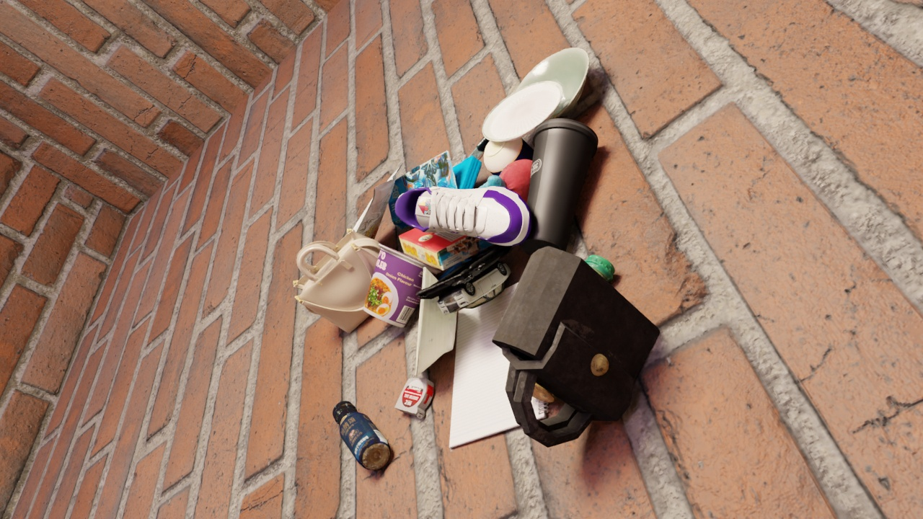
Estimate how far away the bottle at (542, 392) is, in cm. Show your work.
Edges: (603, 257), (546, 403)
True size across the line of sight ≈ 21.4 cm
Size in pixels = √((603 − 546)² + (403 − 257)²) = 157 px
Focal length ≈ 660 px
Distance from the camera = focal length × true size ÷ size in pixels = 660 × 21.4 ÷ 157 = 90.0 cm
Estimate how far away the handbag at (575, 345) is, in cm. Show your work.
Edges: (603, 278), (529, 437)
True size across the line of sight ≈ 20.5 cm
Size in pixels = √((603 − 529)² + (437 − 278)²) = 175 px
Distance from the camera = focal length × true size ÷ size in pixels = 660 × 20.5 ÷ 175 = 77.3 cm
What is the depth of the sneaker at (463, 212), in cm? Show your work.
Edges: (397, 199), (531, 224)
True size across the line of sight ≈ 21.2 cm
Size in pixels = √((531 − 397)² + (224 − 199)²) = 136 px
Distance from the camera = focal length × true size ÷ size in pixels = 660 × 21.2 ÷ 136 = 102.9 cm
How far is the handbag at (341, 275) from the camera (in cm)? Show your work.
Edges: (351, 230), (351, 332)
True size across the line of sight ≈ 19.6 cm
Size in pixels = 332 − 230 = 102 px
Distance from the camera = focal length × true size ÷ size in pixels = 660 × 19.6 ÷ 102 = 126.8 cm
